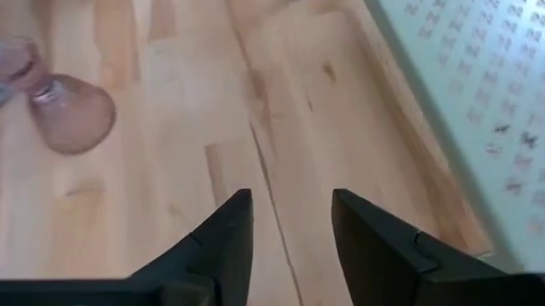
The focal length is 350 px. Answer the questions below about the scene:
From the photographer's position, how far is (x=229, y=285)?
66 mm

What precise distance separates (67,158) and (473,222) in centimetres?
33.6

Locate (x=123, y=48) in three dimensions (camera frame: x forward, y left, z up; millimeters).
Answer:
(344, 150, 105)

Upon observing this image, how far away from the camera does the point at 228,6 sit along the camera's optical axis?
1.176 ft

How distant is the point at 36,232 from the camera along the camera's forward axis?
0.275 metres

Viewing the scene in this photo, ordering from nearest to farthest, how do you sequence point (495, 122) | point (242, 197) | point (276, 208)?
point (242, 197) < point (495, 122) < point (276, 208)

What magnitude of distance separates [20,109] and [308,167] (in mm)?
276

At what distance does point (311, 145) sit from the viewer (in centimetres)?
29.4

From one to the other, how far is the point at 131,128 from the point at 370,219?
27.2cm

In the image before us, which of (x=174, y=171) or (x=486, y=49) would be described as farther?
(x=174, y=171)

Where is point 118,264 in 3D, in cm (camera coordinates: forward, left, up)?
(26.2, 11.7, -8.5)

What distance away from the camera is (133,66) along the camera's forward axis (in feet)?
1.096

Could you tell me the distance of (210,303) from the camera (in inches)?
2.04

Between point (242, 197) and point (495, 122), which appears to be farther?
point (495, 122)

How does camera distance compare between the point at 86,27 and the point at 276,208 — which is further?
the point at 86,27

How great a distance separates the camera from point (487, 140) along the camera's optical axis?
141 millimetres

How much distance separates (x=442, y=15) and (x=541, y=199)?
0.095m

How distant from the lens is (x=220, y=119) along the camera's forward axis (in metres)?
0.307

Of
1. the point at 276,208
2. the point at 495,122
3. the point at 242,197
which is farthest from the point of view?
the point at 276,208

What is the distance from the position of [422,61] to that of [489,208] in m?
0.069

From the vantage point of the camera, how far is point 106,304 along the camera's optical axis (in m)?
0.033

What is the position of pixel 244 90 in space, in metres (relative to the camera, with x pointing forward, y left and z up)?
(0.318, 0.026, 0.058)

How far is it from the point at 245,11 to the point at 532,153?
0.293m
